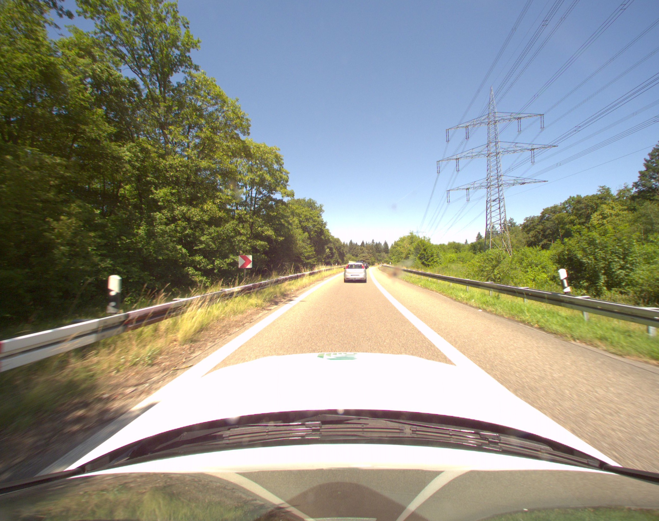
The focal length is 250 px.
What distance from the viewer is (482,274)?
20.5 m

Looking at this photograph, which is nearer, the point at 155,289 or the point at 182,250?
the point at 155,289

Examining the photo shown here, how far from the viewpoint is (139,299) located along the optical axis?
10950mm

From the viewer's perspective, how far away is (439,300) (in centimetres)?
970

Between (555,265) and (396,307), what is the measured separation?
462 inches

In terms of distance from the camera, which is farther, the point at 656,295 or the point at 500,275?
the point at 500,275

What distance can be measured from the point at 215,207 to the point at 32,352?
534 inches

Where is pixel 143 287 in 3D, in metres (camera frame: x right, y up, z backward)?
(-8.80, -1.28, -11.39)

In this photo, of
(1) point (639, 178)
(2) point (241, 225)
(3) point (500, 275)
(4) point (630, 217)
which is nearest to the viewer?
(3) point (500, 275)

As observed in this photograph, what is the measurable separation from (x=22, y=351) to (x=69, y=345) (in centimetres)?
34

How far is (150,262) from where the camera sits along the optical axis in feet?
39.6

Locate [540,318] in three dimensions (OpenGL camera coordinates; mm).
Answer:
(4908, -1395, -5850)

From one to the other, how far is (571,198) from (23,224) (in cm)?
10933

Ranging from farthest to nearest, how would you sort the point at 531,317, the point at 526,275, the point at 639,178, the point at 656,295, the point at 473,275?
1. the point at 639,178
2. the point at 473,275
3. the point at 526,275
4. the point at 656,295
5. the point at 531,317

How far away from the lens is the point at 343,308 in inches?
316

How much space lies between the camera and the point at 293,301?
370 inches

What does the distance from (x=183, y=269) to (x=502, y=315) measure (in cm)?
1554

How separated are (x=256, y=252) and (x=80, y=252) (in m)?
20.3

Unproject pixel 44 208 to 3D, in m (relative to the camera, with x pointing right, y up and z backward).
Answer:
(-9.19, 1.59, -7.84)

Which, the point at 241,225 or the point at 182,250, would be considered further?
the point at 241,225

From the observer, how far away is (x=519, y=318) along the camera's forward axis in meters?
6.35

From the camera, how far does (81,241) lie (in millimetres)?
8244

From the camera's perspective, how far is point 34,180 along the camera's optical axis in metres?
7.11
